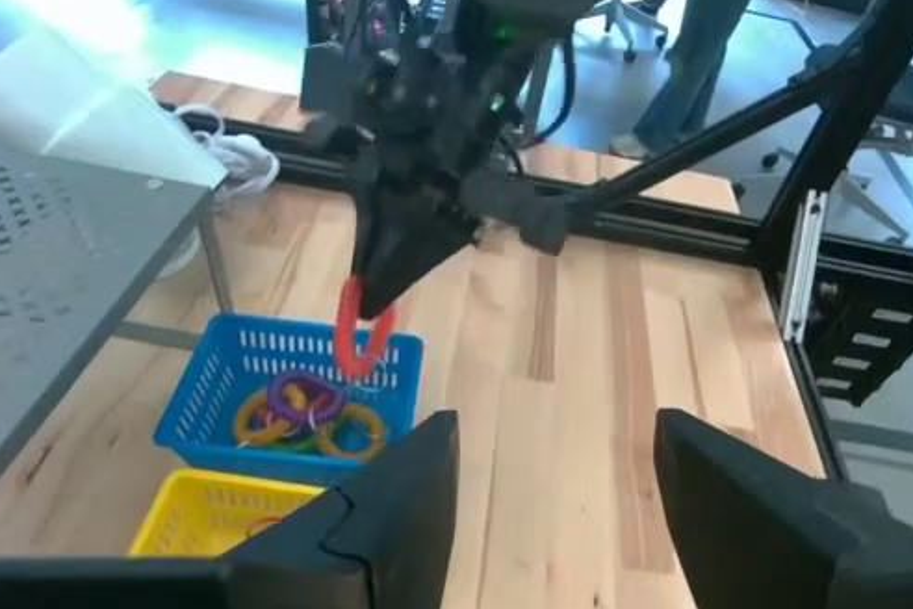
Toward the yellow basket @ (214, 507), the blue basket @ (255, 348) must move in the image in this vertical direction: down.
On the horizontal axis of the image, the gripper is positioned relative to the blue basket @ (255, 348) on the right.
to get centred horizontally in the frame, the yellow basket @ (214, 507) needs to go right.
